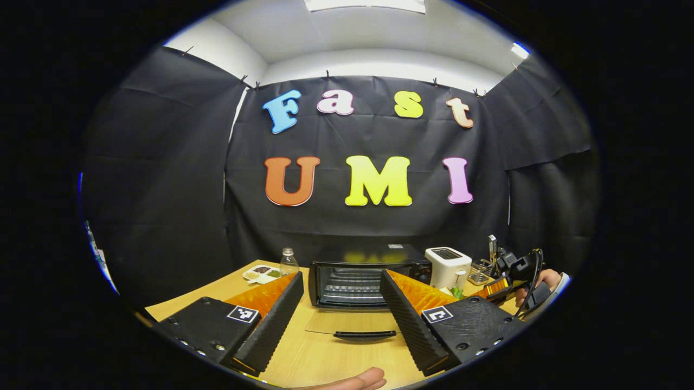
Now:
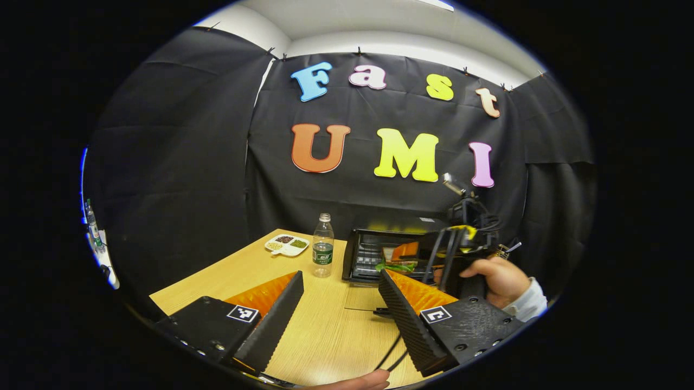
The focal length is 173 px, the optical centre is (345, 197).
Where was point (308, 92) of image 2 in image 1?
[279, 123]
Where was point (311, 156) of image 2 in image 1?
[283, 190]
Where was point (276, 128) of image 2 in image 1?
[250, 162]
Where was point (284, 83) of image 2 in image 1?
[257, 114]
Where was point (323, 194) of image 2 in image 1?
[297, 227]
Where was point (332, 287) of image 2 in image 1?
[302, 312]
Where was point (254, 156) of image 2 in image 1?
[231, 192]
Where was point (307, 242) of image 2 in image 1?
[283, 272]
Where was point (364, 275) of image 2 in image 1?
[330, 302]
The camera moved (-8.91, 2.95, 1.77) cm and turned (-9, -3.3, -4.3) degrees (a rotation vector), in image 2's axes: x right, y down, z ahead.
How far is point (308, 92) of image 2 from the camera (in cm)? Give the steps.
Match in image 1: (279, 123)
Lens distortion: too large to triangulate
Depth ≈ 79.5 cm
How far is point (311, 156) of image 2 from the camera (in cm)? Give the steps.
Match in image 1: (283, 190)
Lens distortion: too large to triangulate
Depth ≈ 84.0 cm
